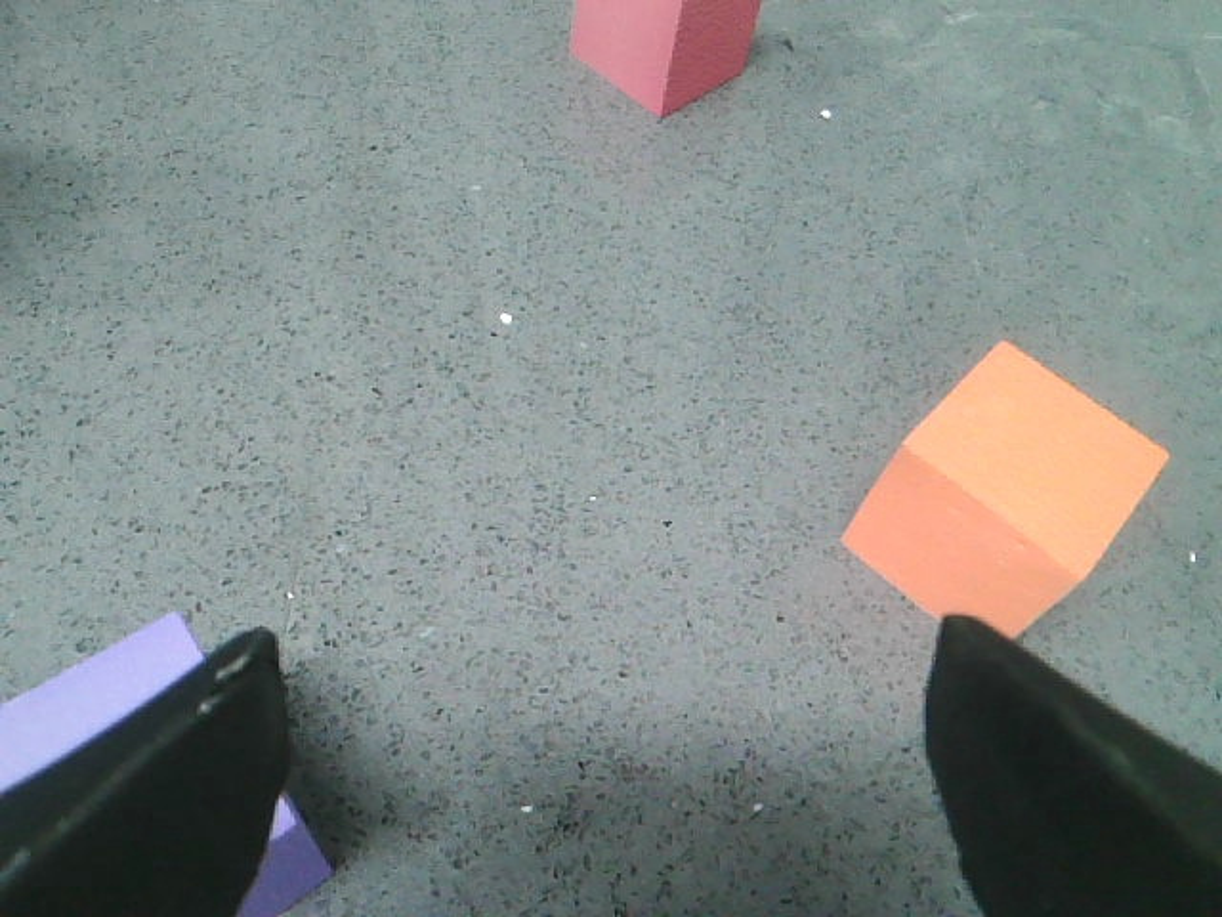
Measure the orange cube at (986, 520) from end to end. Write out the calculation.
True size ~ 8.3 cm
Edges: (926, 608), (1078, 390)
Size in pixels = sqrt((1078 - 926)**2 + (608 - 390)**2) = 266 px
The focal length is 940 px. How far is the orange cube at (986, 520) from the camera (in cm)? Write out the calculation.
Distance = focal length * true size / size in pixels = 940 * 8.3 / 266 = 29.3 cm
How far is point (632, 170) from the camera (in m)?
0.419
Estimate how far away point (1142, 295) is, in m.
0.413
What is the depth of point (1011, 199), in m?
0.439
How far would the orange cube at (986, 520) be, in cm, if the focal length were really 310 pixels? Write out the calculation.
Distance = focal length * true size / size in pixels = 310 * 8.3 / 266 = 9.7 cm
